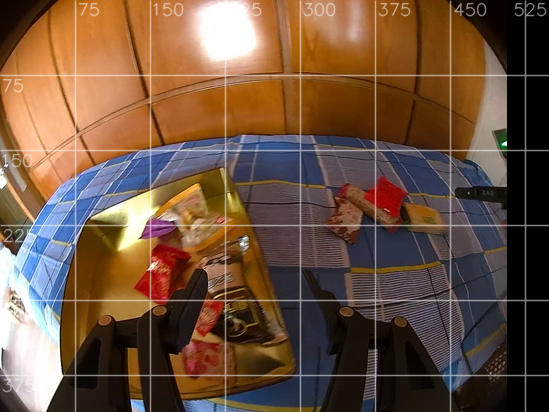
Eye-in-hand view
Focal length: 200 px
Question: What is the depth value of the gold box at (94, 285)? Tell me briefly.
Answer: Along the camera's viewing axis, the gold box at (94, 285) is 22.3 cm out.

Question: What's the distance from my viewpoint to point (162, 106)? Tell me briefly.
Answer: The range from the camera to point (162, 106) is 43.5 cm.

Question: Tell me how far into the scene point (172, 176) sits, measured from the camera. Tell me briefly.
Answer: The distance from the camera to point (172, 176) is 37.5 cm.

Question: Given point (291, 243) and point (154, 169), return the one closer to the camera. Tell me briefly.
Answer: Of point (291, 243) and point (154, 169), the camera is closer to point (291, 243).

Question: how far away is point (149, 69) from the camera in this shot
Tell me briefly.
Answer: Point (149, 69) lies at roughly 34.4 cm from the camera.

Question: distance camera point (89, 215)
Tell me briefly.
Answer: From the viewpoint of this photo, point (89, 215) is 34.8 cm away.

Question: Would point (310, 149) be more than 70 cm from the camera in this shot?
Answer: Nope.

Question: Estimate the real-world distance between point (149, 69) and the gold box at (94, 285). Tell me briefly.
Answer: distance from point (149, 69) to the gold box at (94, 285) is roughly 52.4 cm

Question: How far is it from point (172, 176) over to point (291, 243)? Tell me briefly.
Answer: Measured in 3D, the distance from point (172, 176) to point (291, 243) is 28.3 cm.

